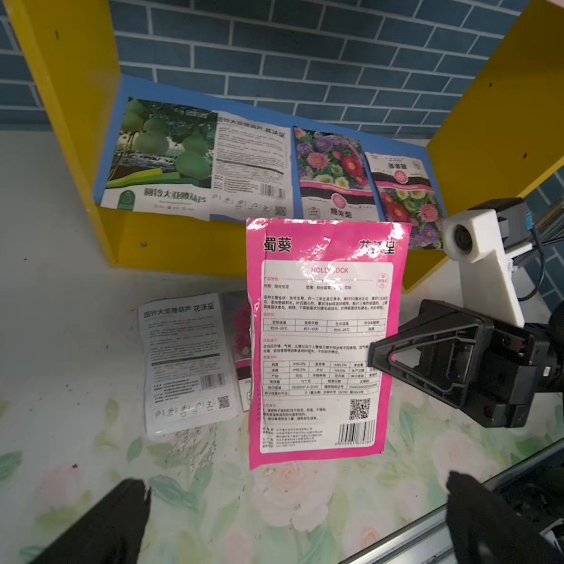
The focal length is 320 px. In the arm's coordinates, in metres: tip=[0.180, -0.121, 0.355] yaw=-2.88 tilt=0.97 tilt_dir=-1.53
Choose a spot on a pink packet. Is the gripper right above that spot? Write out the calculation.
Pink packet: at (322, 269)
Where the gripper would land: (212, 474)
Error right in the picture ≈ 0.041 m
Error up in the picture ≈ 0.116 m
Picture right, in the arm's axes = (cos(yaw), sin(yaw)) = (cos(-2.88), sin(-2.88)) = (-0.966, -0.259)
Picture up, in the arm's axes = (-sin(yaw), cos(yaw)) = (0.259, -0.966)
Move = error right × picture right + error up × picture up = 0.041 × (-0.966, -0.259) + 0.116 × (0.259, -0.966) = (-0.010, -0.123) m
Target = tip + move = (0.180, -0.121) + (-0.010, -0.123) = (0.170, -0.244) m
Distance to move = √((-0.010)² + (-0.123)²) = 0.123 m
Lined up (within 0.02 m)? 0.123 ≥ 0.02, so no
